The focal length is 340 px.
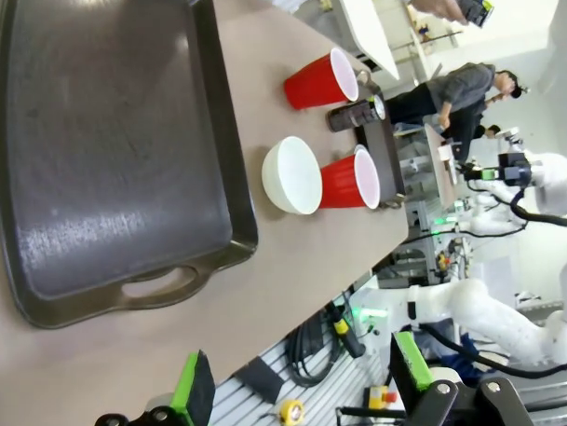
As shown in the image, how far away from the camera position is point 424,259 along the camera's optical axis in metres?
2.48

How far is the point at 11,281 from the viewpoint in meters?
0.19

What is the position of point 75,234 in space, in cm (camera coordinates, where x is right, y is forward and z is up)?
(-18.3, 25.9, -1.8)

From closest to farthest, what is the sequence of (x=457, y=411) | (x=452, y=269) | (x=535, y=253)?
1. (x=457, y=411)
2. (x=452, y=269)
3. (x=535, y=253)

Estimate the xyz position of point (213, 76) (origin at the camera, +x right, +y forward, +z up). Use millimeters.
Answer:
(-91, 412, 178)

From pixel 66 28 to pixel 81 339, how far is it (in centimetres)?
30.2

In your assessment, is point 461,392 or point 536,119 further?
point 536,119

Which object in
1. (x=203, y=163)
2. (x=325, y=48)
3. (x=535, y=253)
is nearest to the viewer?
(x=203, y=163)

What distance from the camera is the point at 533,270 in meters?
3.28

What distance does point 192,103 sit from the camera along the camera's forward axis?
399 millimetres

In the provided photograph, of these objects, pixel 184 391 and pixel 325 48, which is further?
pixel 325 48

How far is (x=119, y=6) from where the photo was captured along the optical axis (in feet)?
1.03

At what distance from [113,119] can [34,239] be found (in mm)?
144

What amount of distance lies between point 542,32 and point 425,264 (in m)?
3.32

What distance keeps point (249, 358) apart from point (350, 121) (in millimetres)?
477

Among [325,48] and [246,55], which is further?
[325,48]

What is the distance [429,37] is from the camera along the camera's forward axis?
11.464 feet

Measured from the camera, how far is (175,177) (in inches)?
14.40

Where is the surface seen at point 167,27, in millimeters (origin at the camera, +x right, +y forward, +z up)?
(-149, 373, 240)

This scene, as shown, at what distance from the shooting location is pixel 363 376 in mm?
1003

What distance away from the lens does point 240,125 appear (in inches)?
18.05

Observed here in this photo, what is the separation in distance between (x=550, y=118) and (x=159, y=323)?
492.1 cm

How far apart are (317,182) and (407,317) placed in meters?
0.68
